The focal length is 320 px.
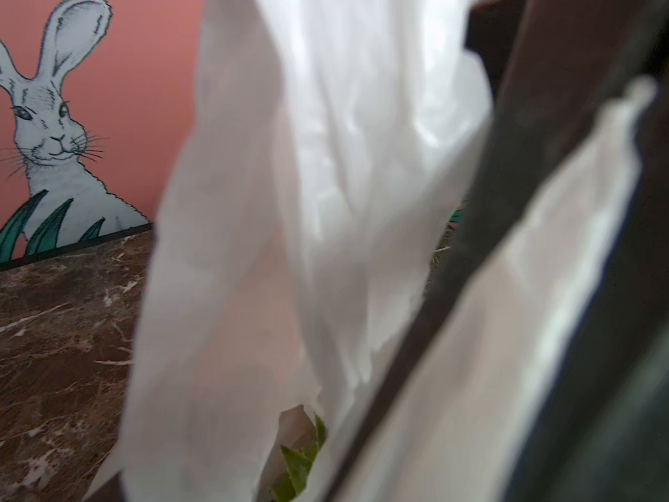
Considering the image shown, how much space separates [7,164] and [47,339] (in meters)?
0.198

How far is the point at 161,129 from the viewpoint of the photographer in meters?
0.499

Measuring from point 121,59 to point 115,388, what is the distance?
363 millimetres

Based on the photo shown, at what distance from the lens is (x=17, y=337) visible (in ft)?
1.292

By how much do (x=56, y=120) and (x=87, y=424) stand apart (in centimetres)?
32.6

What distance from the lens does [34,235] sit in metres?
0.477

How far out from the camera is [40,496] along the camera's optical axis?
311mm

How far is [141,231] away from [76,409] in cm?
25.3

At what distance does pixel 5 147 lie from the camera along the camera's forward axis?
0.404 metres

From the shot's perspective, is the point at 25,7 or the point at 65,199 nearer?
the point at 25,7

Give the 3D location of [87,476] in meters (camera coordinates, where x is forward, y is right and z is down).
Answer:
(0.324, -0.219, 0.189)

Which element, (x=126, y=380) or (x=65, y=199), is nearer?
(x=126, y=380)

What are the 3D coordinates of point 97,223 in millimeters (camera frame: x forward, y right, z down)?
(522, -350, -41)

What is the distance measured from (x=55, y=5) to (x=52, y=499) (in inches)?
17.44

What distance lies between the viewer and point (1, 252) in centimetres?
46.7

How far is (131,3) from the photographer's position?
15.41 inches

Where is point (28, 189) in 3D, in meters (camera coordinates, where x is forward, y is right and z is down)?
(0.442, -0.378, -0.073)

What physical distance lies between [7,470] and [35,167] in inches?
12.16

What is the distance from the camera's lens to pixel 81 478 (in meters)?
0.323

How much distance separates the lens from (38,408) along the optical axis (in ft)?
1.159
